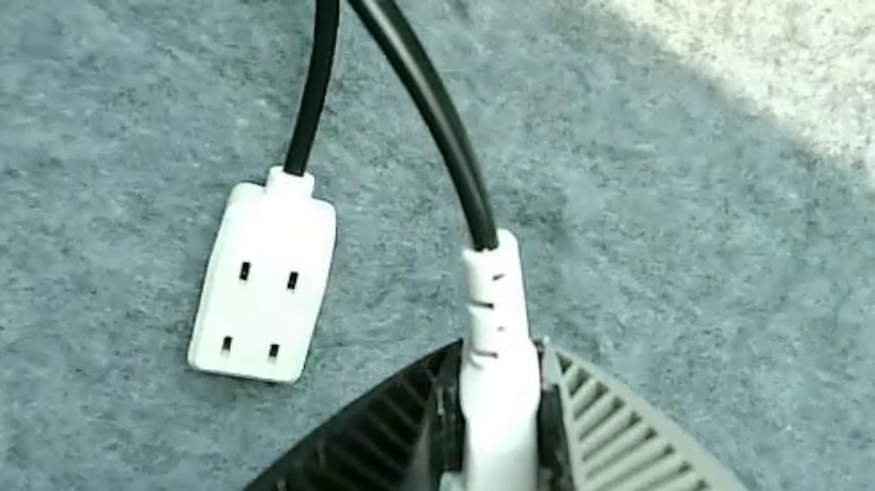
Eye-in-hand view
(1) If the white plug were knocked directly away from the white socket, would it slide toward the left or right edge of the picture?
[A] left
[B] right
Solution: B
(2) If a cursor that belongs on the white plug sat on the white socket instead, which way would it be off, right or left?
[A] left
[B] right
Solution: A
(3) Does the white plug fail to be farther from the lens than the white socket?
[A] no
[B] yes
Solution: B
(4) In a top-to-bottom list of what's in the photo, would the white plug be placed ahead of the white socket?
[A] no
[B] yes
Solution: A
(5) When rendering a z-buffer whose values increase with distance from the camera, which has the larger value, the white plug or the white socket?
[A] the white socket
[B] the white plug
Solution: A
